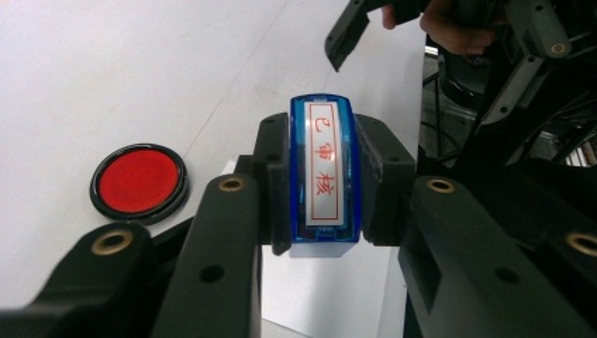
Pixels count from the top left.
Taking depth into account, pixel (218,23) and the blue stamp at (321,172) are 34.8 centimeters apart.
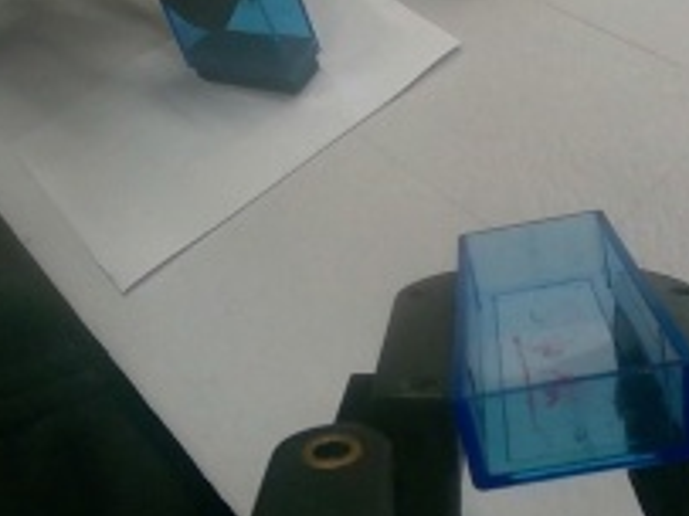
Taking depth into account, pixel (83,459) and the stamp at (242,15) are 15.4 centimeters apart.
